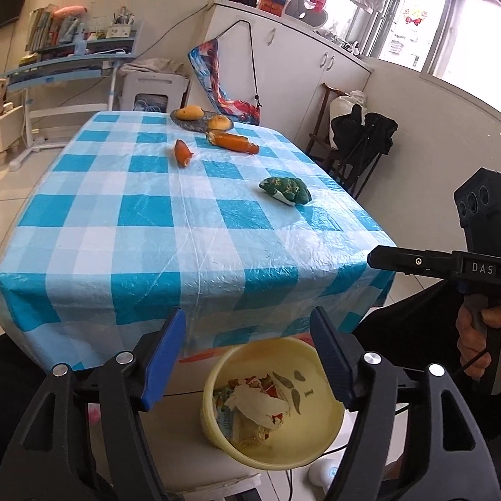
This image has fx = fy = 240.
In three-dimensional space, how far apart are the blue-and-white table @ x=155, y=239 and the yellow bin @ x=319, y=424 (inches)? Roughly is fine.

~16 in

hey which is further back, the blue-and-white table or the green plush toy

The green plush toy

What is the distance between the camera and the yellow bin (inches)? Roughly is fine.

~13 in

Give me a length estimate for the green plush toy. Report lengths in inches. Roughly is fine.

~3 in

